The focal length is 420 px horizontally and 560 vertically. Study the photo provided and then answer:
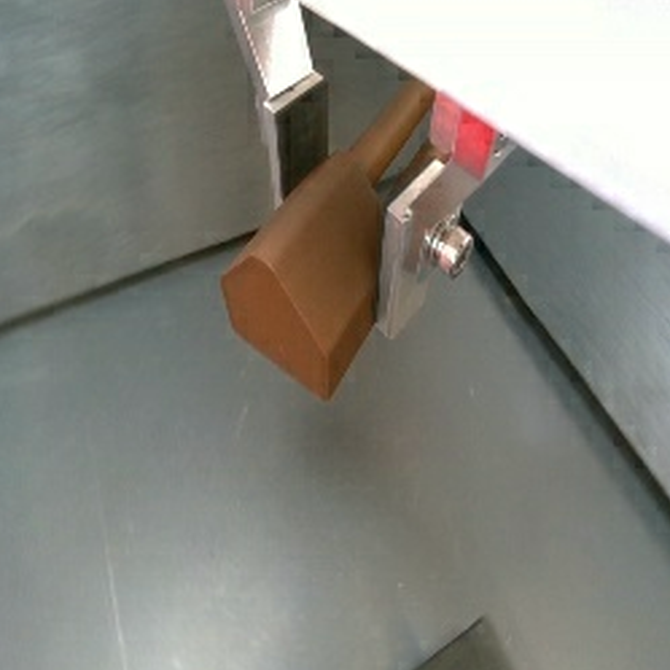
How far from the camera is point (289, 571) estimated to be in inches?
7.46

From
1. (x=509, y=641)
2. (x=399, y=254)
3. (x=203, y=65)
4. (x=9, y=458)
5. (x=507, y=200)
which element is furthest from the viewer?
(x=507, y=200)

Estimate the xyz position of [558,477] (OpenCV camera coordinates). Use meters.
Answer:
(0.116, 0.056, 0.219)

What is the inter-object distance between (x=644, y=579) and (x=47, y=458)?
29.3 cm

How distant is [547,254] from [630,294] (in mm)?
46

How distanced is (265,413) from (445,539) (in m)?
0.102

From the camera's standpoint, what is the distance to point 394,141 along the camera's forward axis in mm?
138

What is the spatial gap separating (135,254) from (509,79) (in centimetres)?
23.6

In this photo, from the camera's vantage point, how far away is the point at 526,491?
215 mm

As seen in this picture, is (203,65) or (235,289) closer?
(235,289)

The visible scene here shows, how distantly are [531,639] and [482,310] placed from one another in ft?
0.454

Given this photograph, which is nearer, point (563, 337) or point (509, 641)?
point (509, 641)

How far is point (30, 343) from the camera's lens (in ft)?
0.765

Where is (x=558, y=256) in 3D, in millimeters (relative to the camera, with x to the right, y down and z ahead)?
(132, -35, 250)

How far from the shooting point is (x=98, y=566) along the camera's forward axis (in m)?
0.184

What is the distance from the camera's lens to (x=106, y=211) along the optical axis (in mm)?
240

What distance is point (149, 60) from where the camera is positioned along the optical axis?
237mm

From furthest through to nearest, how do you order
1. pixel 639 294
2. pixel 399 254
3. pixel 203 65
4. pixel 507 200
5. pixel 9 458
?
pixel 507 200
pixel 203 65
pixel 639 294
pixel 9 458
pixel 399 254

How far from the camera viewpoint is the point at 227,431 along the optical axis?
21.8cm

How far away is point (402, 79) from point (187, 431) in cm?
22.7

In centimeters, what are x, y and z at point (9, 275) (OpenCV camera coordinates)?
(-18.1, -2.5, 22.8)

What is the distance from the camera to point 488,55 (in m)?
0.065

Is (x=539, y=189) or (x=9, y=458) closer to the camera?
(x=9, y=458)
